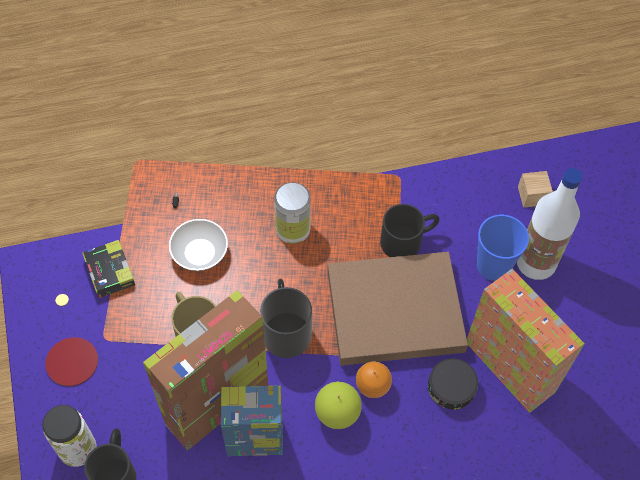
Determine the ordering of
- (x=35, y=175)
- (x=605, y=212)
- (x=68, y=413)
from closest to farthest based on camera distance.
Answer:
1. (x=68, y=413)
2. (x=605, y=212)
3. (x=35, y=175)

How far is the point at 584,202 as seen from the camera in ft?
6.564

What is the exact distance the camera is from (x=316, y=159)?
278.8cm

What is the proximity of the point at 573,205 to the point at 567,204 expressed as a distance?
0.016 metres

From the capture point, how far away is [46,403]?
1.785m

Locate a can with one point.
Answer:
[292,212]

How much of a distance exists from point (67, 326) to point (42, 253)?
16.4 cm

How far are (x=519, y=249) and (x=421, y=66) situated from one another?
3.938 ft

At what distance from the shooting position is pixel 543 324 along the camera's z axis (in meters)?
1.632

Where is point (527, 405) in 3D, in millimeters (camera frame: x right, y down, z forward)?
(361, 288, 1777)

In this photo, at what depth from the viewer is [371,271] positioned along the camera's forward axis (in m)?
1.881

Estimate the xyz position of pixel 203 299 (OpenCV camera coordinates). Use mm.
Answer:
(-201, 103, 1766)

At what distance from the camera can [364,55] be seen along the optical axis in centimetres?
296.6

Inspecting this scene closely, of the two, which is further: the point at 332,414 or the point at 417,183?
the point at 417,183

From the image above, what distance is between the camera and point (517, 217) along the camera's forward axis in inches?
78.03

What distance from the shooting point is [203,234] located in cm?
194.3

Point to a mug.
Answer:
(286, 318)

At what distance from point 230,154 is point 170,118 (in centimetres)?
20.9

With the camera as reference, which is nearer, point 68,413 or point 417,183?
point 68,413
